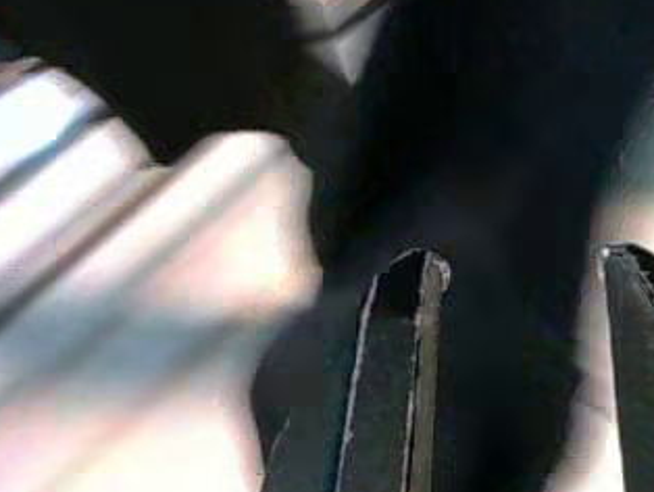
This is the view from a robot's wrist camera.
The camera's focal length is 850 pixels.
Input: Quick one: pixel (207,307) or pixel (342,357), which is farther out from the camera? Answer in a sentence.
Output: As for pixel (342,357) and pixel (207,307), the farther away is pixel (207,307).
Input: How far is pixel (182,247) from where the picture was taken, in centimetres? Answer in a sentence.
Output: Measured from the camera, pixel (182,247) is 95.5 centimeters away.
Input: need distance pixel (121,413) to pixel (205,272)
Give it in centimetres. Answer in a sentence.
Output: A string stretched from pixel (121,413) to pixel (205,272) would measure 16.4 centimeters.
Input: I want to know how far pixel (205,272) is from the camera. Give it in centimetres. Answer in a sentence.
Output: In this image, the depth of pixel (205,272) is roughly 94.4 centimeters.
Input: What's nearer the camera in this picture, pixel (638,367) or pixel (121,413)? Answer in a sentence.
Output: In this photo, of pixel (638,367) and pixel (121,413), the one closer to the camera is pixel (638,367).
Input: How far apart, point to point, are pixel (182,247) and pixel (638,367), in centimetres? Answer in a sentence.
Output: Pixel (638,367) lies at a distance from pixel (182,247) of about 89.0 centimeters.
